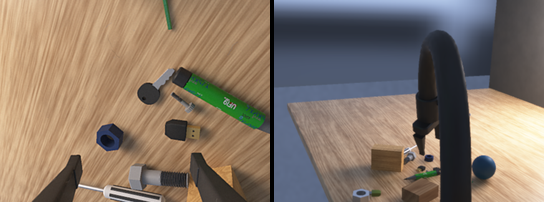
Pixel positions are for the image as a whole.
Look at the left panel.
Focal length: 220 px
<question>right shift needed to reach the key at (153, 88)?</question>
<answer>Yes.</answer>
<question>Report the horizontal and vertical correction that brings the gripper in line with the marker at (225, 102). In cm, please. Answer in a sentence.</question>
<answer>Go 7.0 centimeters right and 3.3 centimeters up.</answer>
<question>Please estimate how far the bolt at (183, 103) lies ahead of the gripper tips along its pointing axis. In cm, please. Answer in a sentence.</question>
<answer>That'd be 5.1 centimeters.</answer>
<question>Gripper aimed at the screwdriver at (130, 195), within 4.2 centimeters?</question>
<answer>No.</answer>
